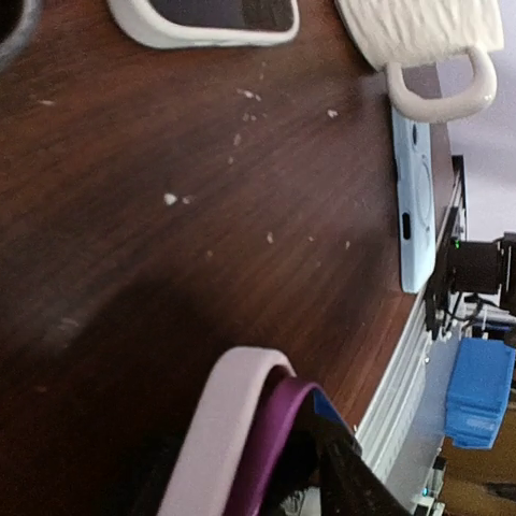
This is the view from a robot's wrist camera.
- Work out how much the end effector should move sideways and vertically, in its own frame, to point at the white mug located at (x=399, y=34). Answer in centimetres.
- 7.8 cm right and 13.7 cm up
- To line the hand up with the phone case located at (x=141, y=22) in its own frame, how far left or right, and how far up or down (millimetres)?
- 26 mm left and 111 mm up
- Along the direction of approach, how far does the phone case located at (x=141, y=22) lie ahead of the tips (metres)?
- 0.023 m
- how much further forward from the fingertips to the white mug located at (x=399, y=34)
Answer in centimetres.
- 12.9 cm
